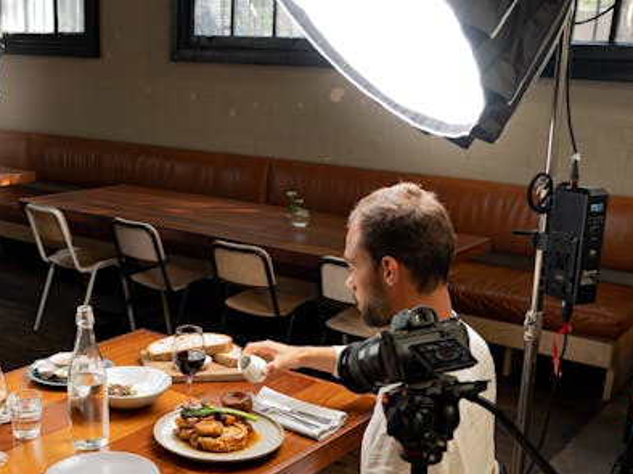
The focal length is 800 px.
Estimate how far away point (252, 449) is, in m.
1.774
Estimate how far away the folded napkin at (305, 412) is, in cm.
193.7
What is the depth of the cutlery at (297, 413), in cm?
193.6
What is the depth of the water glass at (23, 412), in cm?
179.4
